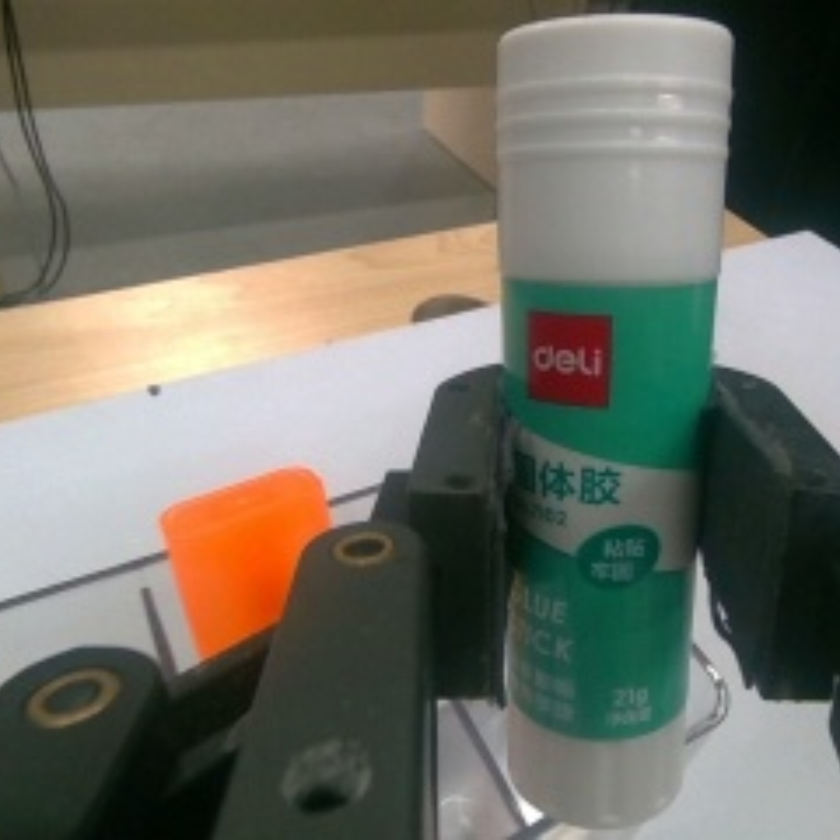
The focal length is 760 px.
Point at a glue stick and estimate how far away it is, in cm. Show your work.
Pixel: (617, 89)
Edges: (516, 421), (698, 421)
Apparent size = 698 − 516 = 182 px
Real size ≈ 2.0 cm
Distance from the camera = focal length × real size ÷ apparent size = 760 × 2.0 ÷ 182 = 8.4 cm
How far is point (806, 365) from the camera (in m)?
0.386
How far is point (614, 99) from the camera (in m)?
0.076
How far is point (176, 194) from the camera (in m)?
1.741
